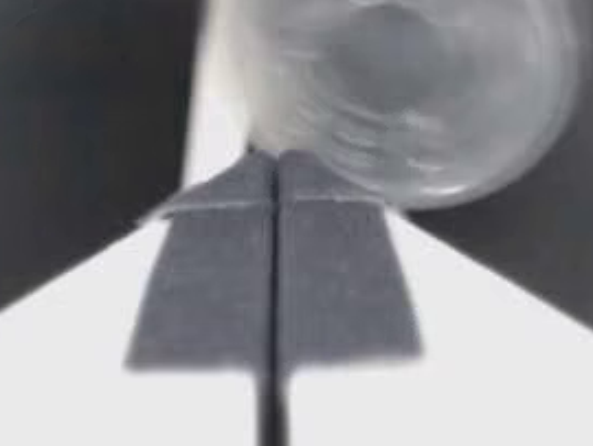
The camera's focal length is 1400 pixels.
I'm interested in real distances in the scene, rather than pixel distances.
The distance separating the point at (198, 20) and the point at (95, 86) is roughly 2.2 cm.
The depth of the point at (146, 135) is 23.7 cm.
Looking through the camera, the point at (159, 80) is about 24.1 cm away.
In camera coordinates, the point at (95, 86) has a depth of 23.9 cm.
